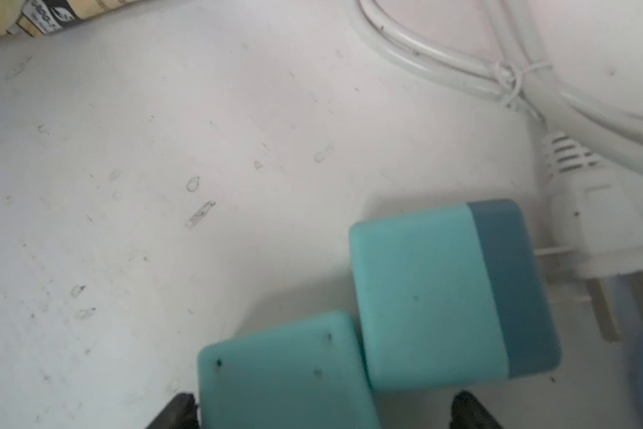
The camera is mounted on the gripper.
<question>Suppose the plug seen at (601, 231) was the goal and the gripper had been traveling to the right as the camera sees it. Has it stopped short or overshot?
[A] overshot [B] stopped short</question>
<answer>B</answer>
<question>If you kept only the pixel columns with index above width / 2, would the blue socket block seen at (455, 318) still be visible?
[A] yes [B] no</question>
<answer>A</answer>
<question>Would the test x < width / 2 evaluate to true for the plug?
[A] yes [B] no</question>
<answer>B</answer>
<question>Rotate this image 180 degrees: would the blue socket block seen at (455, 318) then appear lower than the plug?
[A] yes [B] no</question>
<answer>B</answer>
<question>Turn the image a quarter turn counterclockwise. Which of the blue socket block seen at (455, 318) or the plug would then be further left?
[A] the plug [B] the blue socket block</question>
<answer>A</answer>
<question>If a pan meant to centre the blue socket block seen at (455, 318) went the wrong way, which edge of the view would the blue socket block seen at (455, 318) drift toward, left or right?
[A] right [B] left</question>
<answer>A</answer>
